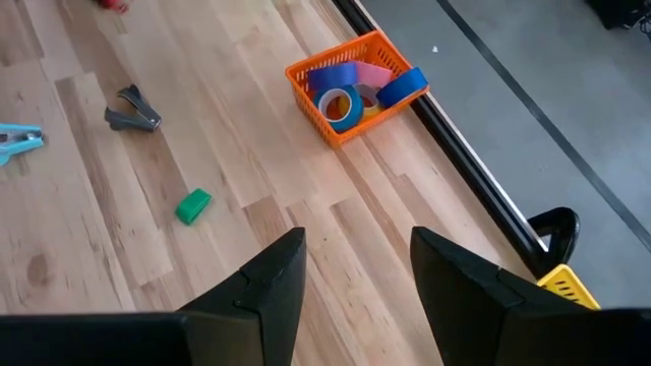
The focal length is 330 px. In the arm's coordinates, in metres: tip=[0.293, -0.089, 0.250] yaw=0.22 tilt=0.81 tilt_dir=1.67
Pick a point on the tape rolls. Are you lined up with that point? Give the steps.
Tape rolls: pixel (341, 97)
Going straight down, the gripper lands at: (310, 307)
Gap right in the image ≈ 0.026 m
Gap up in the image ≈ 0.235 m
Image right, in the arm's axes = (cos(yaw), sin(yaw)) = (cos(0.22), sin(0.22)) = (0.976, 0.218)
Image up, in the arm's axes = (-sin(yaw), cos(yaw)) = (-0.218, 0.976)
Move = gap right × image right + gap up × image up = 0.026 × (0.976, 0.218) + 0.235 × (-0.218, 0.976) = (-0.026, 0.235) m
Target = tip + move = (0.293, -0.089) + (-0.026, 0.235) = (0.267, 0.146) m
Distance to move = √((-0.026)² + 0.235²) = 0.236 m
Lined up (within 0.02 m)? 0.236 ≥ 0.02, so no
